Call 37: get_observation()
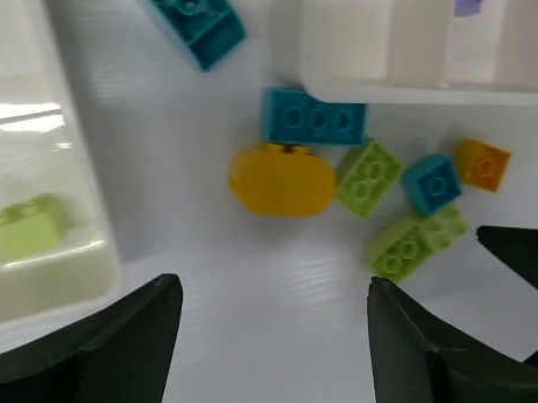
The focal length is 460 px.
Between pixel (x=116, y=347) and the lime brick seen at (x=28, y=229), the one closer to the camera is pixel (x=116, y=347).
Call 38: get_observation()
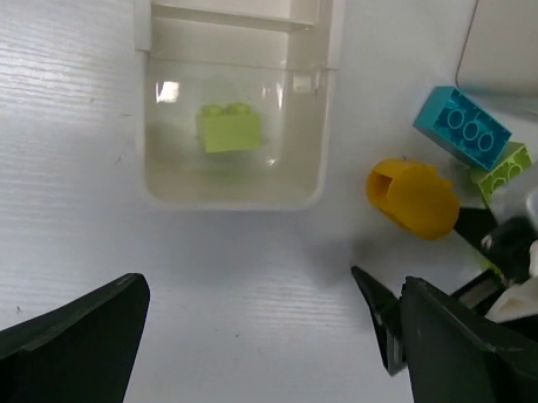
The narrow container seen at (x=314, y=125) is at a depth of twenty-six centimetres.
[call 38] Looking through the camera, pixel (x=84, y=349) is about eleven centimetres away.
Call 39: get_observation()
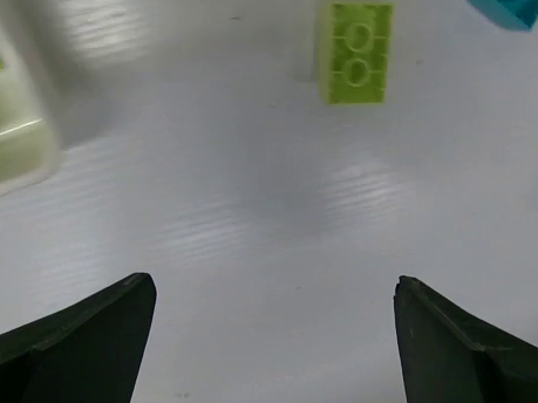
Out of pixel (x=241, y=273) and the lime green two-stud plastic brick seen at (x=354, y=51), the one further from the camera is pixel (x=241, y=273).
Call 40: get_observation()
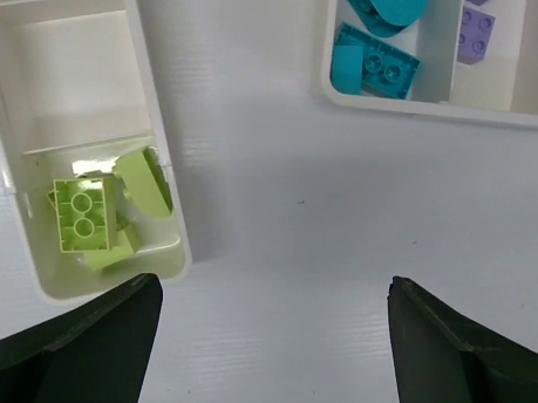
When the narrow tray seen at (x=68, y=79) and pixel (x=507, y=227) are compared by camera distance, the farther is pixel (x=507, y=227).
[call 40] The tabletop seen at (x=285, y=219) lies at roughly thirty-six centimetres from the camera.
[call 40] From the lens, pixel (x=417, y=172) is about thirty-seven centimetres away.
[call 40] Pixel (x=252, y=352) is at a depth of thirty-seven centimetres.
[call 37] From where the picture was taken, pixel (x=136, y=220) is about twenty-nine centimetres away.
